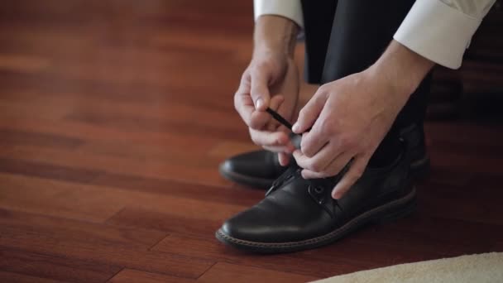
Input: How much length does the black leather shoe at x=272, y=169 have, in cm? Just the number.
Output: 29.0
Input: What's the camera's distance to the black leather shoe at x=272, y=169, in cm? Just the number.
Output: 159.1
